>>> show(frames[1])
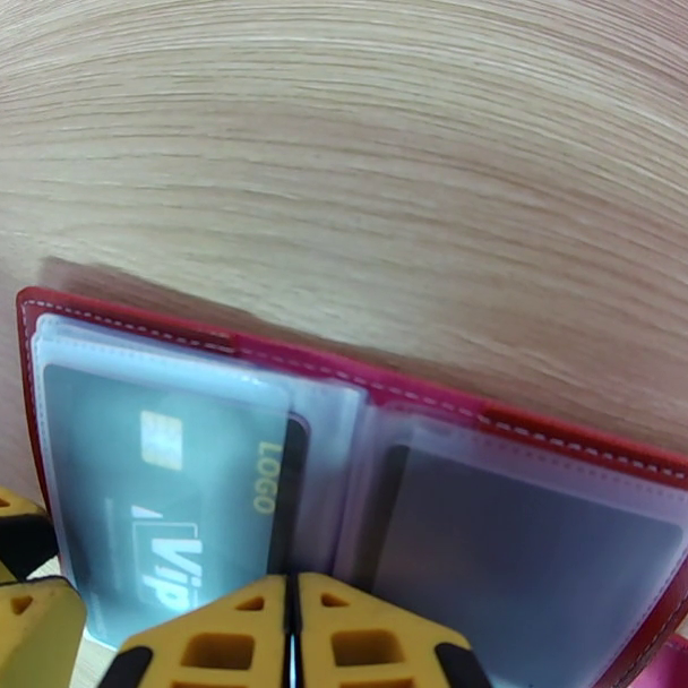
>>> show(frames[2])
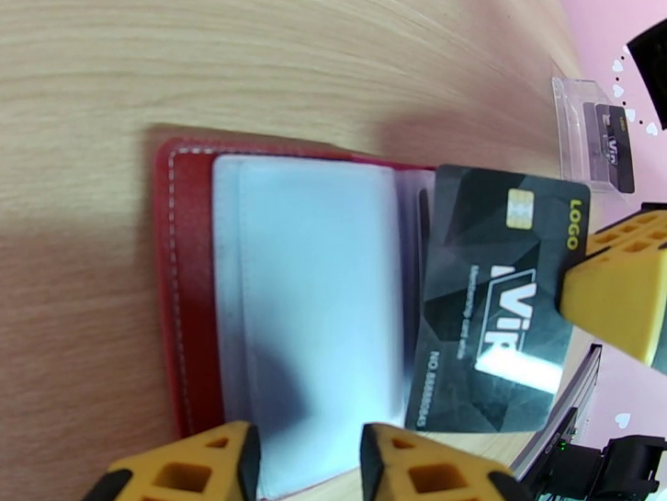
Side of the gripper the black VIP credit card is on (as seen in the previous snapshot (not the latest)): left
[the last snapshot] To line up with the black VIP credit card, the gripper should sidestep right.
